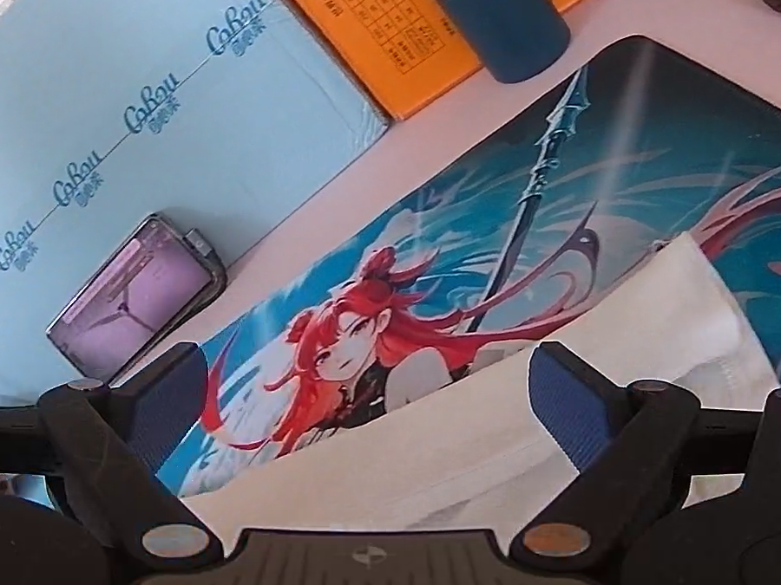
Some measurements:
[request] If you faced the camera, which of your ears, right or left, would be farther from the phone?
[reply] left
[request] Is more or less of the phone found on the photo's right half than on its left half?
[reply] less
